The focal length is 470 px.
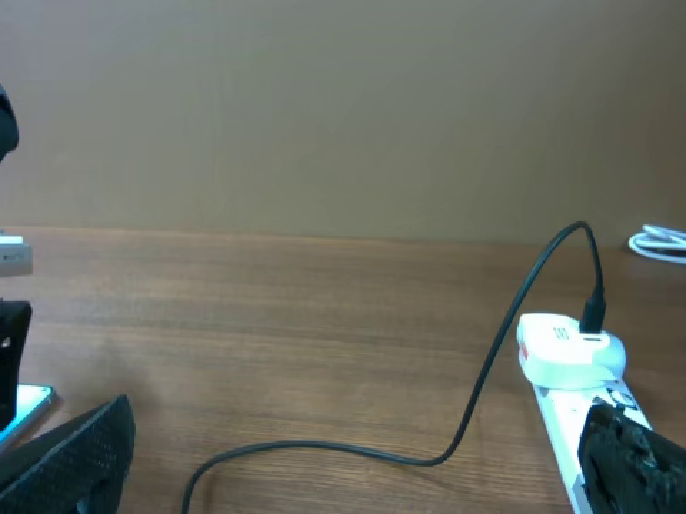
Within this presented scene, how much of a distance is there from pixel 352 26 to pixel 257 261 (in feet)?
0.977

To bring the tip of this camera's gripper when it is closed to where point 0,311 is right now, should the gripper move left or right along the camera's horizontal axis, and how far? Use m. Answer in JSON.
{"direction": "left", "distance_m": 0.210}

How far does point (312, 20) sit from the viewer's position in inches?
20.57

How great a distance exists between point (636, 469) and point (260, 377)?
34.1 centimetres

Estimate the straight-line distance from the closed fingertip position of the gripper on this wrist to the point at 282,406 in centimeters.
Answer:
27.9

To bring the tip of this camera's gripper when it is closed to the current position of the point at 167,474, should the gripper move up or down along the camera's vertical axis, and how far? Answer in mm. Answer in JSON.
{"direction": "down", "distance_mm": 107}

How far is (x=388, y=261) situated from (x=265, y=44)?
0.296 metres

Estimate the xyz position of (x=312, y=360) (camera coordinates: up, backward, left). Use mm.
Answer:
(-91, -408, 27)

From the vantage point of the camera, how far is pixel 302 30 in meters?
0.528

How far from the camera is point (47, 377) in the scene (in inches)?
15.31

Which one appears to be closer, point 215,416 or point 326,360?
point 215,416

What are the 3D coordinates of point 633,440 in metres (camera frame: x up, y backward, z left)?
(-0.031, -0.076, -0.049)

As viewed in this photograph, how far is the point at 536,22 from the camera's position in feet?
1.636

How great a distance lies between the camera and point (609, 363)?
1.050ft

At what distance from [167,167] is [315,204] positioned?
202mm

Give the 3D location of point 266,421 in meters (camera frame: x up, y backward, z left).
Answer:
(-0.122, -0.344, 0.056)

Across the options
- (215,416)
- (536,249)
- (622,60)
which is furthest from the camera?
(536,249)

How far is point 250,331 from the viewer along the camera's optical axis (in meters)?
0.446

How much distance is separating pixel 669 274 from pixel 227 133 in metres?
0.575

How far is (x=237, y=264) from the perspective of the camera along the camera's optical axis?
57.4cm

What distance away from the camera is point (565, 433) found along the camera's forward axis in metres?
0.300

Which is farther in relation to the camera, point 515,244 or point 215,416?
point 515,244

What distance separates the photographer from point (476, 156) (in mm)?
574

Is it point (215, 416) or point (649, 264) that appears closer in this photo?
point (215, 416)

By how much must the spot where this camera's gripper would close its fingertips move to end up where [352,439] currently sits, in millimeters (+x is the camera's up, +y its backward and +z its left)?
(-95, -233, -4)

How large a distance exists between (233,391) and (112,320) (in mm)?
174

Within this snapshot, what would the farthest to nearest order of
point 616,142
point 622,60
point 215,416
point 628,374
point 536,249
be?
point 536,249 > point 616,142 > point 622,60 > point 628,374 > point 215,416
